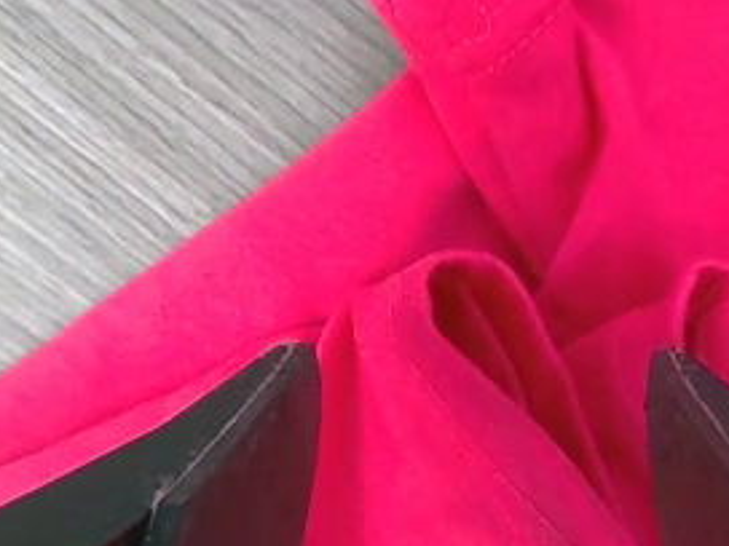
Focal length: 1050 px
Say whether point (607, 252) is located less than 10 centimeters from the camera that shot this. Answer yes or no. no
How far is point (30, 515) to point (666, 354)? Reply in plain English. ~8.5 centimeters
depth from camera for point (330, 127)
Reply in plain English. That's 19.8 centimeters.
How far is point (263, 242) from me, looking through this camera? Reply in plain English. Somewhere near 19.3 centimeters.
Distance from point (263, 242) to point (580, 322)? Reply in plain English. Approximately 5.8 centimeters.
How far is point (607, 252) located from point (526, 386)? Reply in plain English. I'd say 2.7 centimeters.
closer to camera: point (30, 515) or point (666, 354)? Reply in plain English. I'd say point (30, 515).
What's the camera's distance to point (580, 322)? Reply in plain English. Depth: 18.0 centimeters.
